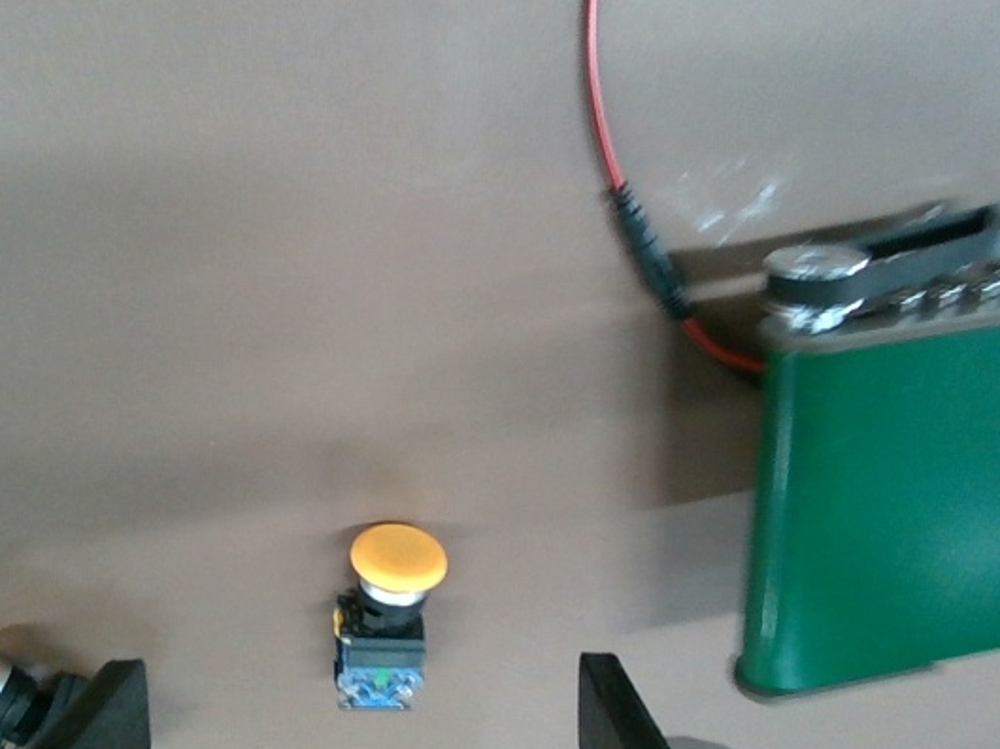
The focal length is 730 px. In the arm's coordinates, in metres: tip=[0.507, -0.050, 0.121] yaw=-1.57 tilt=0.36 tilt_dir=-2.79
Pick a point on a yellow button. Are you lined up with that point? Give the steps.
Yellow button: at (397, 557)
Going straight down, the gripper lands at: (340, 413)
Error right in the picture ≈ 0.019 m
Error up in the picture ≈ -0.054 m
Picture right, in the arm's axes = (cos(yaw), sin(yaw)) = (cos(-1.57), sin(-1.57)) = (0.001, -1.000)
Picture up, in the arm's axes = (-sin(yaw), cos(yaw)) = (1.000, 0.001)
Move = error right * picture right + error up * picture up = 0.019 * (0.001, -1.000) + (-0.054) * (1.000, 0.001) = (-0.054, -0.019) m
Target = tip + move = (0.507, -0.050) + (-0.054, -0.019) = (0.453, -0.069) m
Distance to move = sqrt((-0.054)^2 + (-0.019)^2) = 0.057 m
Lined up (within 0.02 m)? 0.057 >= 0.02, so no
